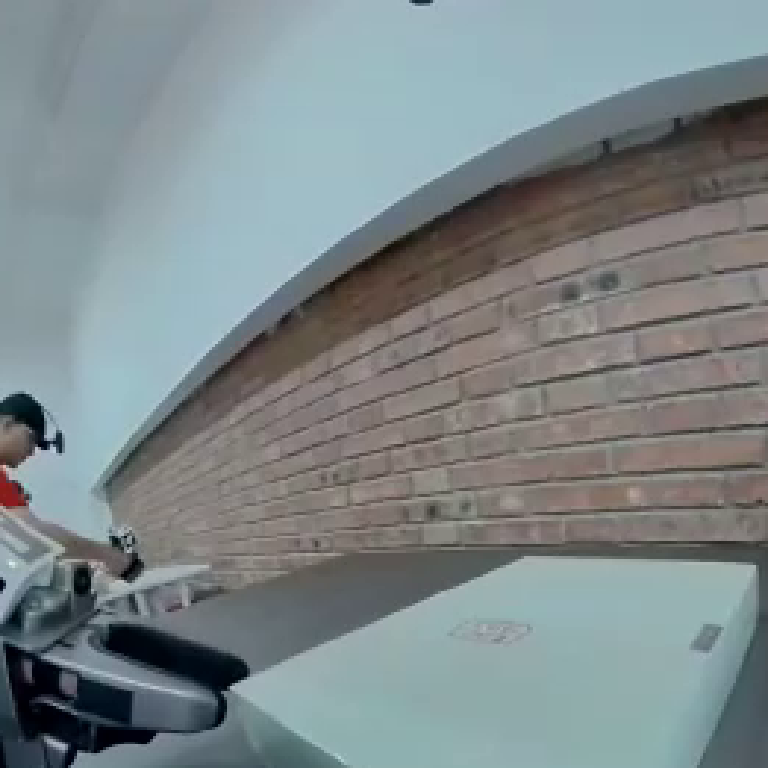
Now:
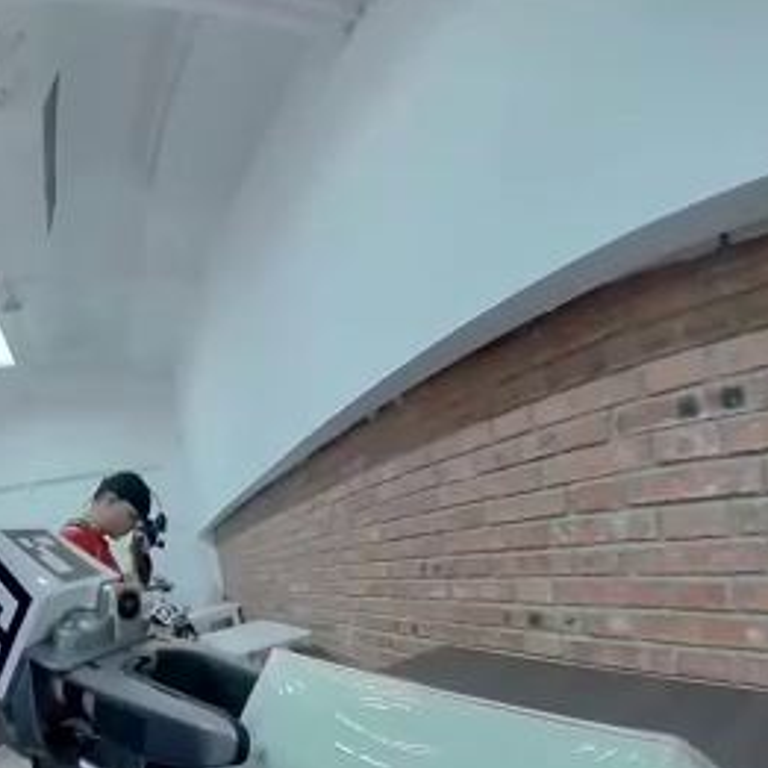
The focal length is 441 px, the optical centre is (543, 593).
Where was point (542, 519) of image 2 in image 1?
[438, 409]
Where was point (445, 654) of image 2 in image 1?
[348, 563]
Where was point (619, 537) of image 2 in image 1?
[509, 417]
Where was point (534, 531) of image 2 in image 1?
[430, 422]
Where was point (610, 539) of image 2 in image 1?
[501, 421]
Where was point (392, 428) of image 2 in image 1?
[293, 339]
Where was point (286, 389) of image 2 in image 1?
[186, 311]
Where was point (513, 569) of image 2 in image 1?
[411, 463]
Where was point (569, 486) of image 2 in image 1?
[463, 375]
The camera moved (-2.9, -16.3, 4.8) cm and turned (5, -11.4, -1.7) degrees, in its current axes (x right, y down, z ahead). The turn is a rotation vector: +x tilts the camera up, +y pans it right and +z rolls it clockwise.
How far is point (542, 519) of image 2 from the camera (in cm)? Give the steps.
Match in image 1: (438, 409)
Lens distortion: too large to triangulate
Depth ≈ 89.4 cm
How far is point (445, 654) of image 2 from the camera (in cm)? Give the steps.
Match in image 1: (348, 563)
Lens distortion: too large to triangulate
Depth ≈ 112.1 cm
